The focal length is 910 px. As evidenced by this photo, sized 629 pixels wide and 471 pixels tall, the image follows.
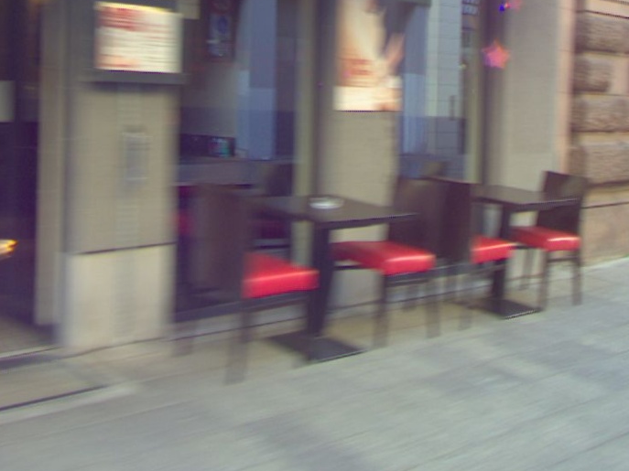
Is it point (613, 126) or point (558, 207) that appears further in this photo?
point (613, 126)

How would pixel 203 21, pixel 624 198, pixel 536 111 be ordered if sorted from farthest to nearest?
pixel 203 21
pixel 624 198
pixel 536 111

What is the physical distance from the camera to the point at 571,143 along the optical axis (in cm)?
785

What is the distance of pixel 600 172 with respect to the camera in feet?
25.9

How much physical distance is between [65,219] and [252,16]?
17.4 feet

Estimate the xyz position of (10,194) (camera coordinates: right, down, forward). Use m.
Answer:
(-1.86, -0.24, 5.46)

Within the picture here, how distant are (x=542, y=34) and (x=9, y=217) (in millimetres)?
4183

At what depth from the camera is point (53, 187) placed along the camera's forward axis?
4.55 meters

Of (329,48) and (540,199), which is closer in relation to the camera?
(329,48)

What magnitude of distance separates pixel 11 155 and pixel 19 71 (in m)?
0.50

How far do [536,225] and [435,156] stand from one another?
128 centimetres

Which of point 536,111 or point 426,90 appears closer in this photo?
point 536,111

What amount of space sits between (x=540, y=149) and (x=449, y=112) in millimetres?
823

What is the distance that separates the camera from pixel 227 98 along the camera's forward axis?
9.64 meters

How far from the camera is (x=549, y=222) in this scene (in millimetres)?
6584

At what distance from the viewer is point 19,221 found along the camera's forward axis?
17.7 feet

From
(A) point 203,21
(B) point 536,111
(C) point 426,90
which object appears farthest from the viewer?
(A) point 203,21

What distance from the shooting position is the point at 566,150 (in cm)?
783

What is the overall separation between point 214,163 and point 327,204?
41.7 inches

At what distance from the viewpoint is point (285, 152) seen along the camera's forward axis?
21.2 ft

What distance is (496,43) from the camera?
22.4 feet

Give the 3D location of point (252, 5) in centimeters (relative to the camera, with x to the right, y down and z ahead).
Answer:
(-65, -231, 927)

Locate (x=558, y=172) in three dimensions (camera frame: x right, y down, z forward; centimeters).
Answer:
(174, -45, 672)
